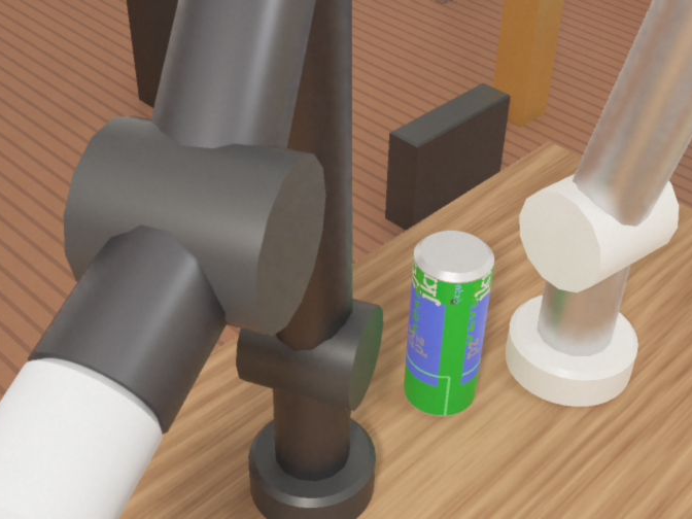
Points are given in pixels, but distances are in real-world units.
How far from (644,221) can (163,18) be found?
1757mm

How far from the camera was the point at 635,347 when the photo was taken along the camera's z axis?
72.4 centimetres

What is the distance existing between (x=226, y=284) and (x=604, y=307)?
1.421 feet

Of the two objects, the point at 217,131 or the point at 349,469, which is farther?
the point at 349,469

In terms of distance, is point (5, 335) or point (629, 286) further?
point (5, 335)

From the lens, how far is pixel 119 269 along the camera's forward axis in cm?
30.6

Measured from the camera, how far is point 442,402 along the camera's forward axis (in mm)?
697

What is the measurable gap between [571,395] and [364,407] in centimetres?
15.0

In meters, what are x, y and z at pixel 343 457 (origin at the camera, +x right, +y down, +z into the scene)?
(-0.002, 0.125, 0.623)

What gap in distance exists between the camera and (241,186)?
1.019 ft

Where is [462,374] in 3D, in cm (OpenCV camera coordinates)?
(8.1, 8.0, 68.3)

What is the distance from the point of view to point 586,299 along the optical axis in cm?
67.8

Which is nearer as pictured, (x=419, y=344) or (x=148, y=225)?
(x=148, y=225)

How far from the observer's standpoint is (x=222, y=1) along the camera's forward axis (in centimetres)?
33.6

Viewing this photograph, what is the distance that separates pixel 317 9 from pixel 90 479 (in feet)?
0.721

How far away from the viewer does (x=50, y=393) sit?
0.283 meters

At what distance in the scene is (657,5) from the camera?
53.8 centimetres

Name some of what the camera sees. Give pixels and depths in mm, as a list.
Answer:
- can [447,321]: 649 mm
